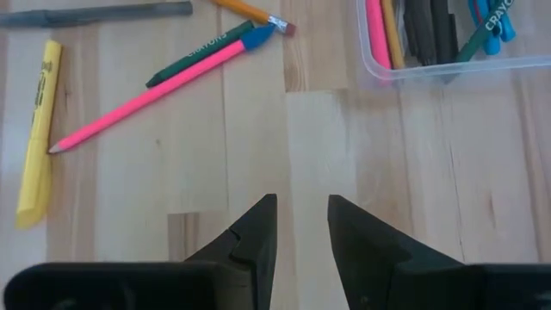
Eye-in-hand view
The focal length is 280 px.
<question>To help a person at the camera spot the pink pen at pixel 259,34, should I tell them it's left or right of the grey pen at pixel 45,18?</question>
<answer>Right.</answer>
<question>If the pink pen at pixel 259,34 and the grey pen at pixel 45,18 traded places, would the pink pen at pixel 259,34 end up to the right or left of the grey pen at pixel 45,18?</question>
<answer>Left.</answer>
